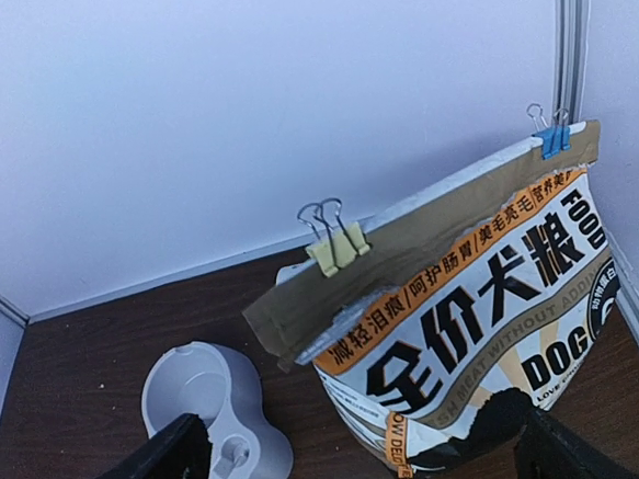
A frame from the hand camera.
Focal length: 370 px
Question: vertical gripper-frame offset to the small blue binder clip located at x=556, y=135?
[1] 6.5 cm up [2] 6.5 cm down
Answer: [1]

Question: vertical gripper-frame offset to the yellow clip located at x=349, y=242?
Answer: 2.0 cm up.

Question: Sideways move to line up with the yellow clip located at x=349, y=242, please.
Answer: 0.5 cm to the left.

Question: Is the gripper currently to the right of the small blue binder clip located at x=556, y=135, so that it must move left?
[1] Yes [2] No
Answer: [2]

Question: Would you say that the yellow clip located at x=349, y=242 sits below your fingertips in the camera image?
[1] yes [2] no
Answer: [2]

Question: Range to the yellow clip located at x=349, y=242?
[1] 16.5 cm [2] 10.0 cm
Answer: [1]

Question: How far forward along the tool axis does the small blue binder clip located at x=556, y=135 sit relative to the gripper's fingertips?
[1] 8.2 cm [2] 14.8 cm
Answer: [2]

